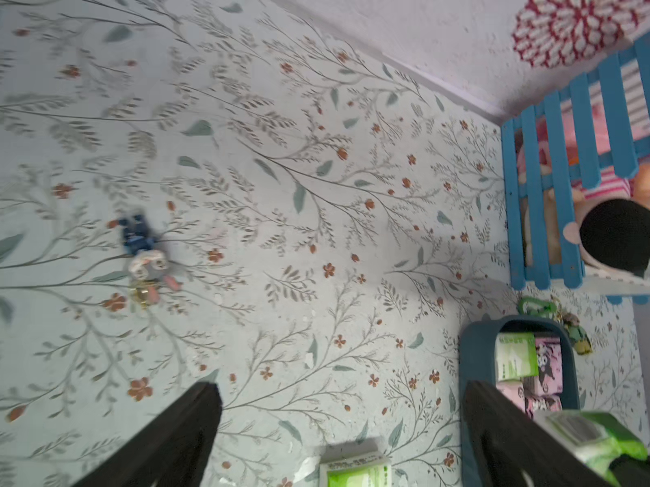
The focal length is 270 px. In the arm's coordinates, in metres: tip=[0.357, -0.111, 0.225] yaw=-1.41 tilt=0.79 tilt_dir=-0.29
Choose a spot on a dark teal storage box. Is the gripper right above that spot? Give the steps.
Dark teal storage box: pixel (477, 339)
Spot straight below the gripper: (265, 336)
Gap right in the picture ≈ 0.270 m
Gap up in the picture ≈ -0.010 m
Picture right, in the arm's axes = (cos(yaw), sin(yaw)) = (cos(-1.41), sin(-1.41)) = (0.160, -0.987)
Picture up, in the arm's axes = (-sin(yaw), cos(yaw)) = (0.987, 0.160)
Move = gap right * picture right + gap up * picture up = 0.270 * (0.160, -0.987) + (-0.010) * (0.987, 0.160) = (0.033, -0.268) m
New position = tip + move = (0.357, -0.111) + (0.033, -0.268) = (0.390, -0.379) m
Distance to move = sqrt(0.033^2 + (-0.268)^2) = 0.270 m
Lined up (within 0.02 m)? 0.270 >= 0.02, so no
